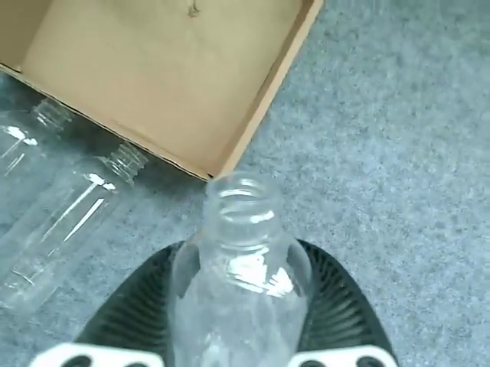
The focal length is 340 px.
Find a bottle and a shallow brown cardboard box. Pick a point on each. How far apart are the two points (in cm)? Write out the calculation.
Bottle: pixel (50, 240), depth ~ 22.3 cm
Shallow brown cardboard box: pixel (182, 82), depth ~ 23.2 cm
Difference across the image ~ 13.4 cm
Depth difference = 23.2 - 22.3 = 0.9 cm
Total distance = sqrt(difference across the image**2 + depth difference**2) = sqrt(13.4**2 + 0.9**2) = 13.4 cm
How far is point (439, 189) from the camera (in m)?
0.263
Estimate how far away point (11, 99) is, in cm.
21.7
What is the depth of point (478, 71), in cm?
26.5
